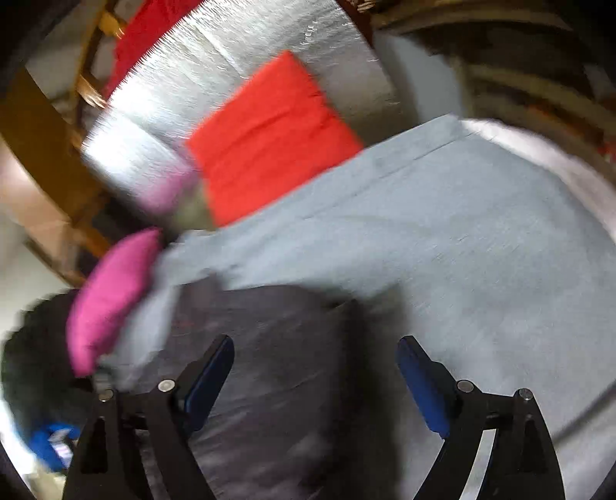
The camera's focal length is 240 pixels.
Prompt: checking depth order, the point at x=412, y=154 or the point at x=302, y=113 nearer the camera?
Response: the point at x=412, y=154

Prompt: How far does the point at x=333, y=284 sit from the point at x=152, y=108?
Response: 74.8 cm

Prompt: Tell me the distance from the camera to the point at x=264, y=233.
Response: 35.1 cm

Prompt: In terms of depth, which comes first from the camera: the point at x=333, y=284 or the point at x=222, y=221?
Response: the point at x=333, y=284

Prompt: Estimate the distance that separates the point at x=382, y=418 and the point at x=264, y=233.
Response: 29.4 cm

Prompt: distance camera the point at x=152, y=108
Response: 46.4 cm

